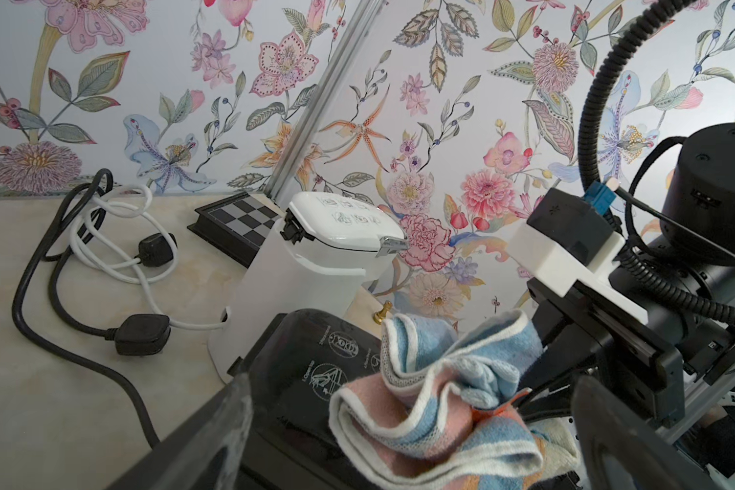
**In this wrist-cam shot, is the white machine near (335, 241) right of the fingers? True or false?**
false

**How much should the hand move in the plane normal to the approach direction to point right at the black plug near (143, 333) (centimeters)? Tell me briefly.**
Move the gripper 29.5 cm left and 18.5 cm down.

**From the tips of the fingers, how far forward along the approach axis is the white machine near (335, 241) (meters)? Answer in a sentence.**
Ignoring sideways offset, the white machine near (335, 241) is ahead of the fingertips along the approach axis by 0.256 m.

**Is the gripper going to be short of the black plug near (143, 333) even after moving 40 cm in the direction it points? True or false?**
false

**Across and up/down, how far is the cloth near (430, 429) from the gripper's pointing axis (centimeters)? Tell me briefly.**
Move 0.7 cm right and 6.6 cm down.

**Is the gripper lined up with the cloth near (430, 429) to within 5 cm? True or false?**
false

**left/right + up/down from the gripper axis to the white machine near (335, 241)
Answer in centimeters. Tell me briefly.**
Go 8.9 cm left and 10.9 cm down.

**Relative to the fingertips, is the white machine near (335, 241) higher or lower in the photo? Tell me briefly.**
The white machine near (335, 241) is higher in the photo.

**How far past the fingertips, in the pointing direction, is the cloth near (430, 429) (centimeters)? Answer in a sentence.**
In the gripper's forward direction, the gap from the tips to the cloth near (430, 429) measures 3.1 cm.

